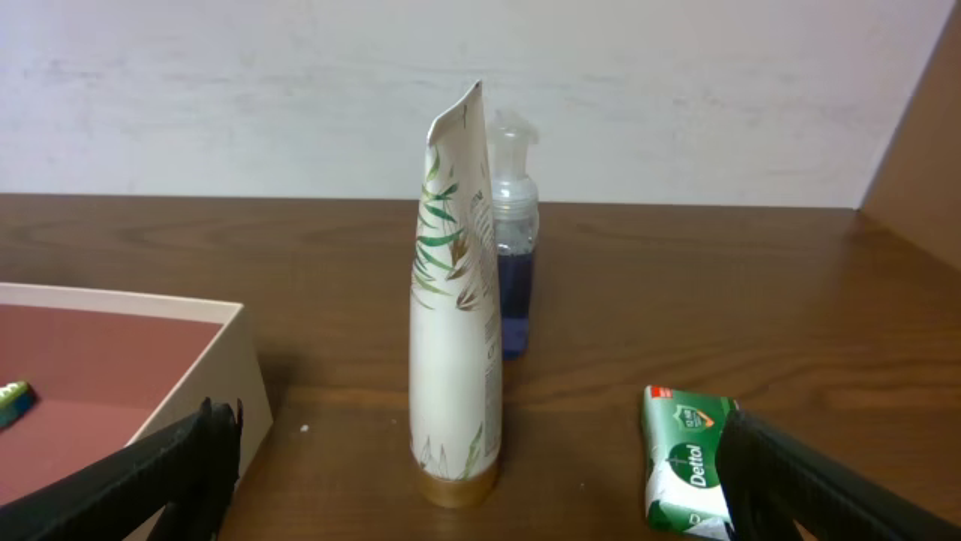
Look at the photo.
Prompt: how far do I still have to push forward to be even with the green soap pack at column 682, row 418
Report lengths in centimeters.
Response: 15.4 cm

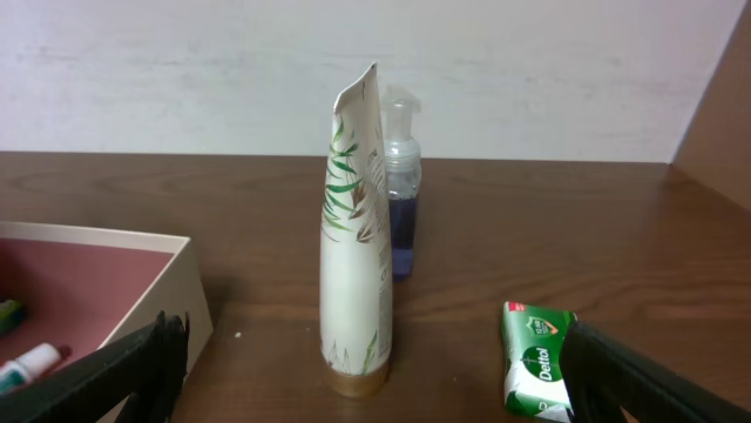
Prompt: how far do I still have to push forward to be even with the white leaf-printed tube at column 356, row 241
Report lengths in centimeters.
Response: 10.4 cm

